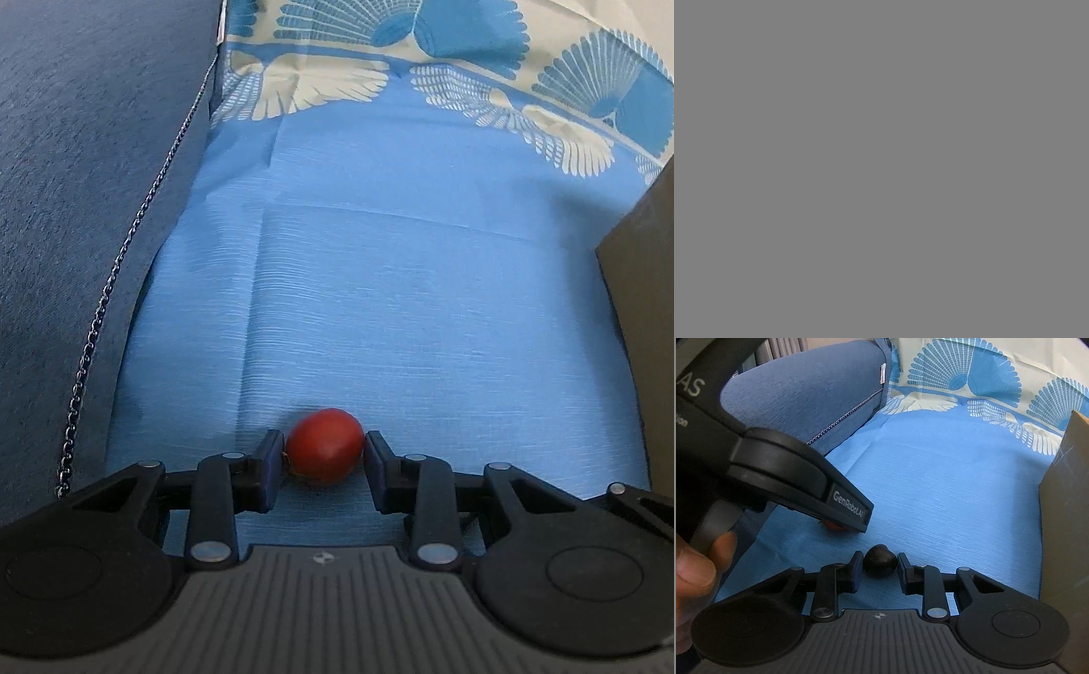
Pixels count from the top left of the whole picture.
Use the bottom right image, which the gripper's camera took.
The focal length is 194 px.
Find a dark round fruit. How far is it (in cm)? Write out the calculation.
Pixel: (880, 563)
Endpoints: (868, 551), (891, 574)
Size in pixels = √((891 - 868)² + (574 - 551)²) = 33 px
Real size ≈ 2.4 cm
Distance = focal length · real size / size in pixels = 194 · 2.4 / 33 = 14.1 cm
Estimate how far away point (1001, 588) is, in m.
0.065
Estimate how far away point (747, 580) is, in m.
0.166
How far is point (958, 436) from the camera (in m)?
0.288
